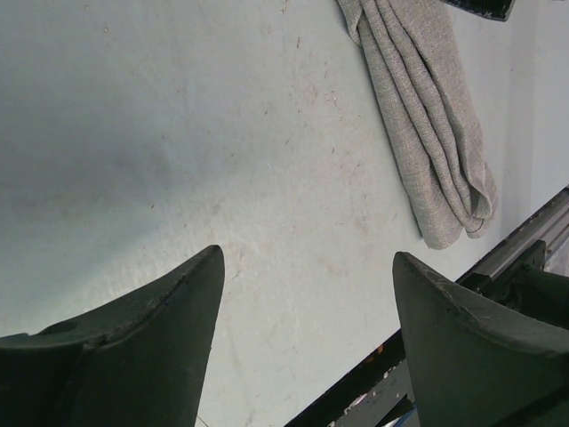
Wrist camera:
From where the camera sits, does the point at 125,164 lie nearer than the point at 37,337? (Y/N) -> N.
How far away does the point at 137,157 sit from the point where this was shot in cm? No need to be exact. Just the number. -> 16
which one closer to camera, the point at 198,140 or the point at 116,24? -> point at 116,24
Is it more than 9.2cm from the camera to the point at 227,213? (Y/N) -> Y.
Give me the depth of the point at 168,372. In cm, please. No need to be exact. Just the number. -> 9
